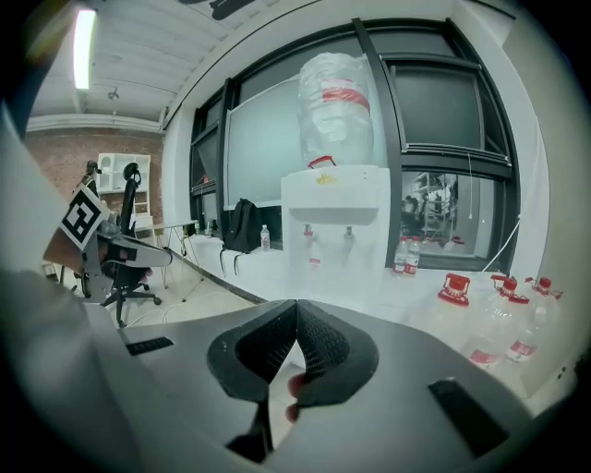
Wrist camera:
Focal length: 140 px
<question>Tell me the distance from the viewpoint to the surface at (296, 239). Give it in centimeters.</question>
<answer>43.7 cm.</answer>
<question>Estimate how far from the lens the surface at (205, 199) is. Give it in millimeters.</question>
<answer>1954 mm.</answer>
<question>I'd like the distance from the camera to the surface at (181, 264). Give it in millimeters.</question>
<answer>1704 mm.</answer>
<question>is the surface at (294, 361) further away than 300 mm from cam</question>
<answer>Yes.</answer>
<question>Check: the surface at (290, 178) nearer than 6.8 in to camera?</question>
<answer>No.</answer>
